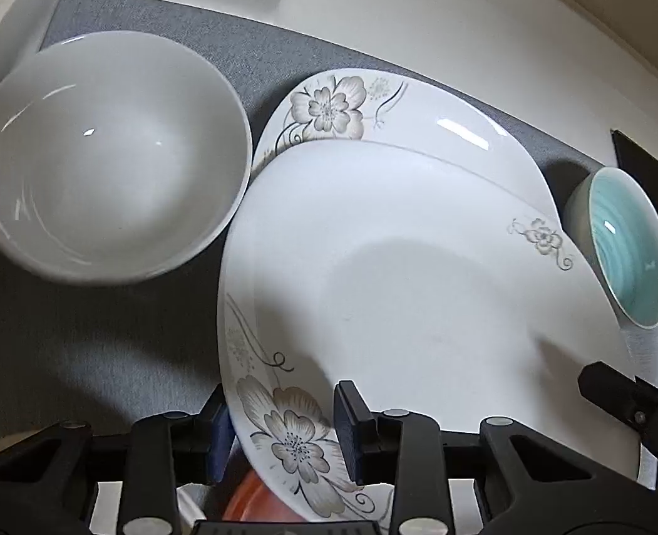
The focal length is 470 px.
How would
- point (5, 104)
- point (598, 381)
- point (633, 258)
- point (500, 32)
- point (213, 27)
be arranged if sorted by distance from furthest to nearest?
point (500, 32) → point (633, 258) → point (213, 27) → point (598, 381) → point (5, 104)

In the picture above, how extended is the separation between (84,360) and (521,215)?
222 millimetres

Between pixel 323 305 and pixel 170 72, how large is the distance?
119 millimetres

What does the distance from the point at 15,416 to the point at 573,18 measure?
545 mm

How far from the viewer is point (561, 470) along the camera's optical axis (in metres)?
0.08

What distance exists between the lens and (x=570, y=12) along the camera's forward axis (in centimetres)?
37.3

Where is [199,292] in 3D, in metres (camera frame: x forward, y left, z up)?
(0.215, 0.061, -0.012)

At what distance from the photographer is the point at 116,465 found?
0.266ft

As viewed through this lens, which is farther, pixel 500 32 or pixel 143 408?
pixel 500 32

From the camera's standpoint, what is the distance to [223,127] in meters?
0.19

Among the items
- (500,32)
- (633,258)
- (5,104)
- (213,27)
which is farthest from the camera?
(500,32)

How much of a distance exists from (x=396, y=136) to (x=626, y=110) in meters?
0.37

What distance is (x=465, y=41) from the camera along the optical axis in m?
0.36

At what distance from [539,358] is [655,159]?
1.346 feet

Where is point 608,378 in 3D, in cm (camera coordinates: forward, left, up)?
(19.0, -13.4, -5.1)

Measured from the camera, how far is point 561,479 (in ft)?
0.24

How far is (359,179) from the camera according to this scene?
201 millimetres

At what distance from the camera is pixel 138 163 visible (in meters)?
0.20

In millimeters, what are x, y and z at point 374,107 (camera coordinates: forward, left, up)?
(262, -27, 93)

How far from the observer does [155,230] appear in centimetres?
19.7

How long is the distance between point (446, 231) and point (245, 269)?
101 millimetres

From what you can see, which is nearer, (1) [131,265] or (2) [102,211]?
(1) [131,265]

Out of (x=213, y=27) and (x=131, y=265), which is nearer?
(x=131, y=265)
